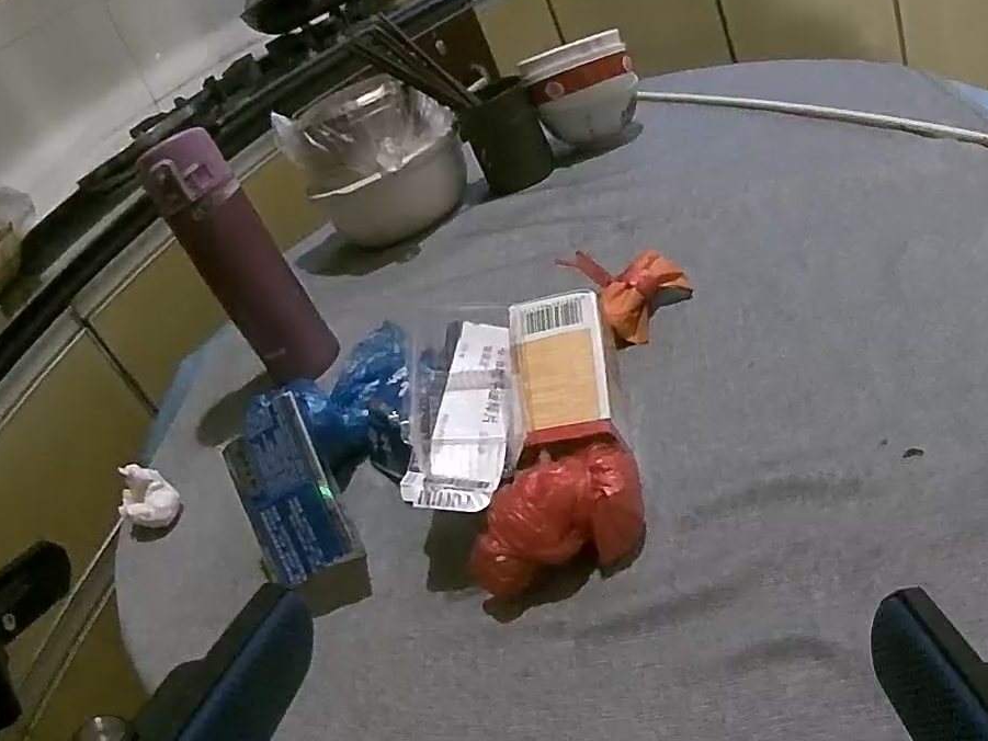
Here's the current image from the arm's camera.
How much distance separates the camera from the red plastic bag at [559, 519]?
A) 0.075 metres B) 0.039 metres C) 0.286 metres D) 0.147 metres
C
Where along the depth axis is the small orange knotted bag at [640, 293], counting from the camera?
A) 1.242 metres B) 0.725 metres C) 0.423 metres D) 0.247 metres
C
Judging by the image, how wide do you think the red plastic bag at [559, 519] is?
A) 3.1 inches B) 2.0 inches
B
